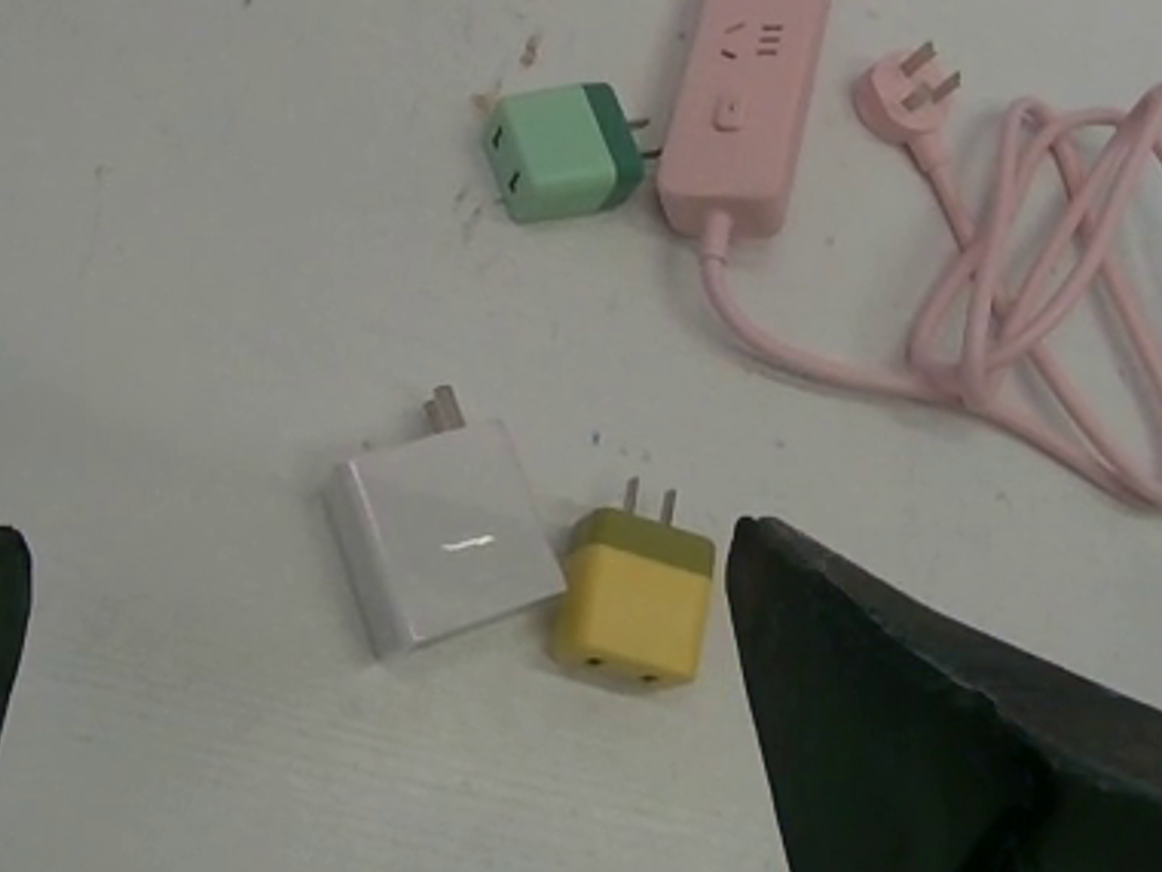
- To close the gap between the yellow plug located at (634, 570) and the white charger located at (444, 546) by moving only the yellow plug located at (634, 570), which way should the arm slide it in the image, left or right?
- Left
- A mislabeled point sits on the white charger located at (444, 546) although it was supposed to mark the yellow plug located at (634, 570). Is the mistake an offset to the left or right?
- Left
